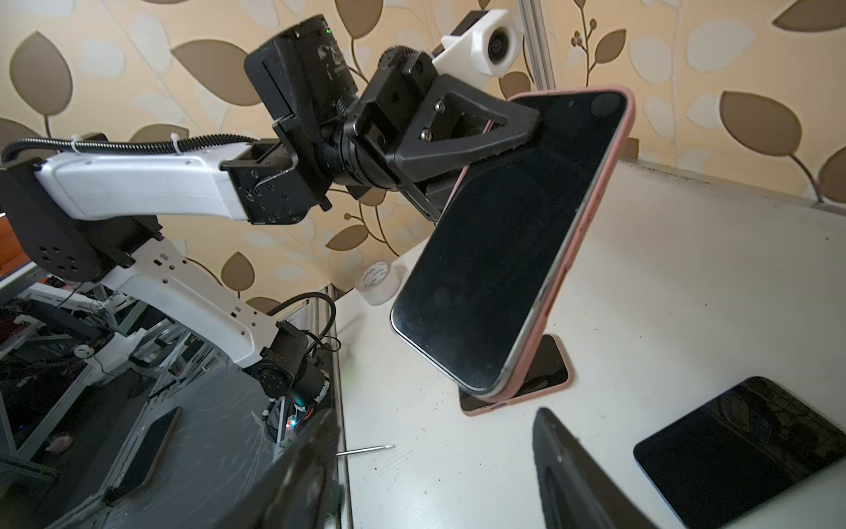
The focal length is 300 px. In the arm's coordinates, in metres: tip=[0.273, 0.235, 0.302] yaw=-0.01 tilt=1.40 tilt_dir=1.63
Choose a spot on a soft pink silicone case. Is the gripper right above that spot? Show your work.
Soft pink silicone case: at (542, 314)
Spot straight below the gripper: below the image
Offset right in the image ≈ 0.045 m
Offset up in the image ≈ 0.037 m
Image right, in the arm's axes = (cos(yaw), sin(yaw)) = (cos(-0.01), sin(-0.01)) = (1.000, -0.010)
Image up, in the arm's axes = (-sin(yaw), cos(yaw)) = (0.010, 1.000)
Move = offset right × image right + offset up × image up = 0.045 × (1.000, -0.010) + 0.037 × (0.010, 1.000) = (0.045, 0.037) m
Goal = tip + move = (0.273, 0.235) + (0.045, 0.037) = (0.318, 0.272) m
Distance to move = √(0.045² + 0.037²) = 0.058 m
Lined up (within 0.02 m)? 0.058 ≥ 0.02, so no
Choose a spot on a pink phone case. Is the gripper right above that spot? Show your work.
Pink phone case: at (527, 397)
Spot straight below the gripper: below the image
Offset right in the image ≈ 0.008 m
Offset up in the image ≈ 0.152 m
Image right, in the arm's axes = (cos(yaw), sin(yaw)) = (cos(-0.01), sin(-0.01)) = (1.000, -0.010)
Image up, in the arm's axes = (-sin(yaw), cos(yaw)) = (0.010, 1.000)
Move = offset right × image right + offset up × image up = 0.008 × (1.000, -0.010) + 0.152 × (0.010, 1.000) = (0.010, 0.152) m
Goal = tip + move = (0.273, 0.235) + (0.010, 0.152) = (0.283, 0.387) m
Distance to move = √(0.010² + 0.152²) = 0.152 m
Lined up (within 0.02 m)? 0.152 ≥ 0.02, so no
